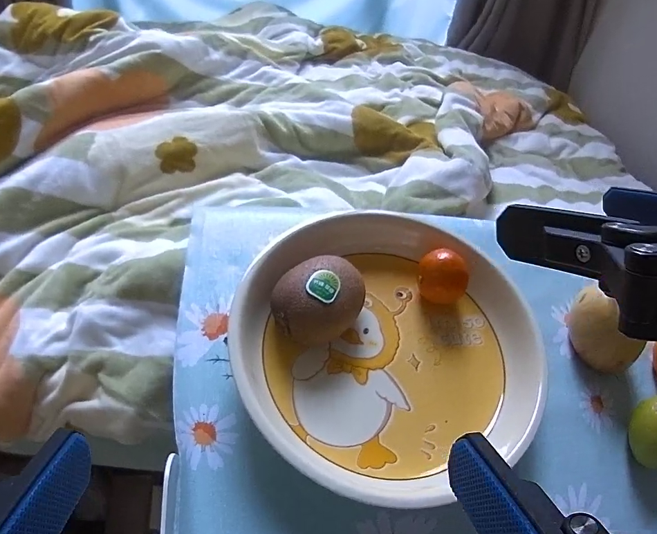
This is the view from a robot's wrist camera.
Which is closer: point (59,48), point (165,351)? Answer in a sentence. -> That would be point (165,351).
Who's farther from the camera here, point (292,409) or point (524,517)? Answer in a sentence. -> My answer is point (292,409).
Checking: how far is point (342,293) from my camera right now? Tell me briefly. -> 24.6 cm from the camera.
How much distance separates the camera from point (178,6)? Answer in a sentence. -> It's roughly 116.9 cm from the lens.
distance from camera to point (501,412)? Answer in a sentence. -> That's 24.3 cm.
